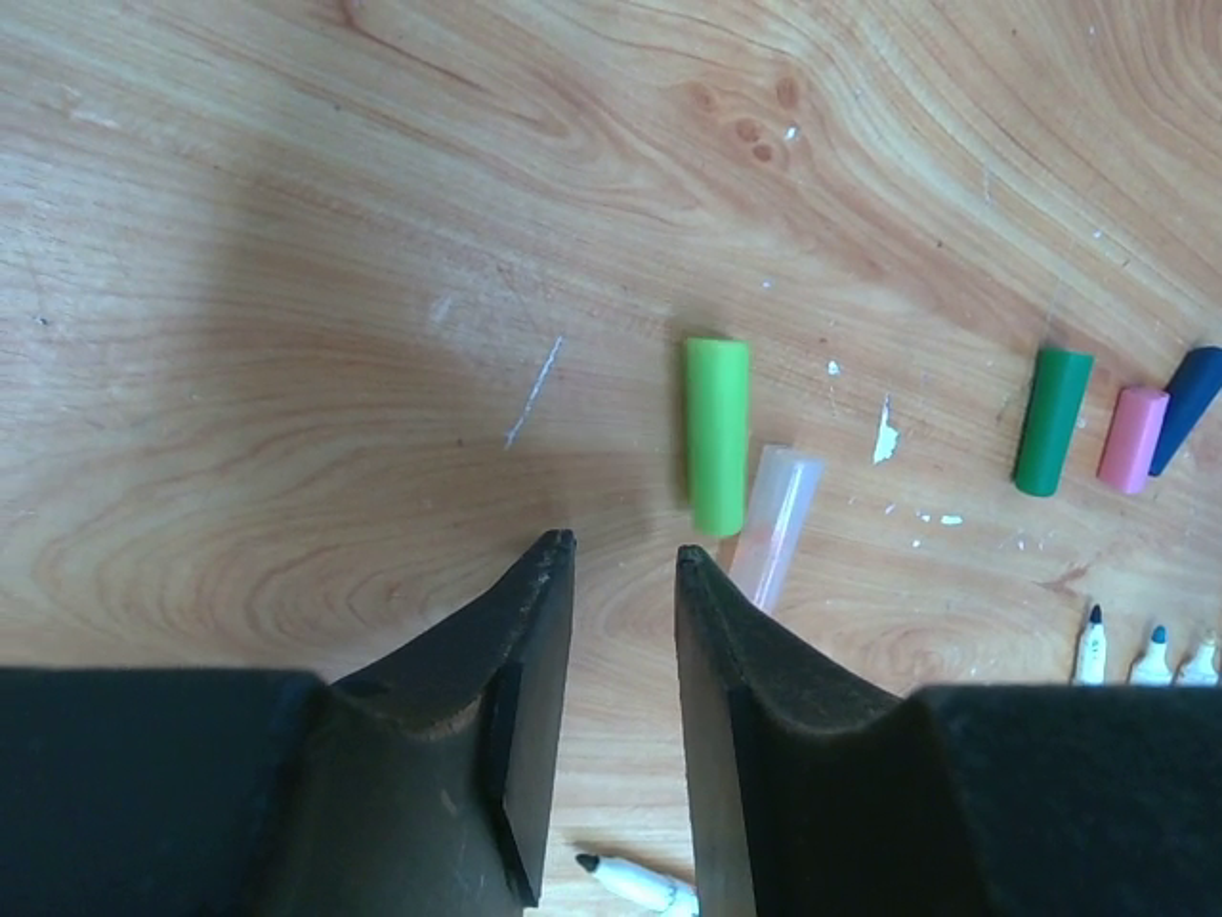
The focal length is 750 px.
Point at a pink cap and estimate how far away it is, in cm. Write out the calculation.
Location: (1135, 440)
Endpoints: (1118, 489), (1146, 386)
Size in the image = √((1146 - 1118)² + (489 - 386)²) = 107 px
Actual size ≈ 3.2 cm
Depth = focal length × actual size / size in the image = 750 × 3.2 / 107 = 22.4 cm
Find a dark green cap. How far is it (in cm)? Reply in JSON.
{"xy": [1053, 423], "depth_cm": 19.9}
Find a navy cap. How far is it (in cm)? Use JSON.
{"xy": [1188, 405], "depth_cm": 22.7}
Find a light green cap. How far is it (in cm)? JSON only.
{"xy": [716, 436], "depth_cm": 14.8}
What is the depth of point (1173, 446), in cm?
22.9
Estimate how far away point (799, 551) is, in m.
0.184
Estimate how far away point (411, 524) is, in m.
0.136
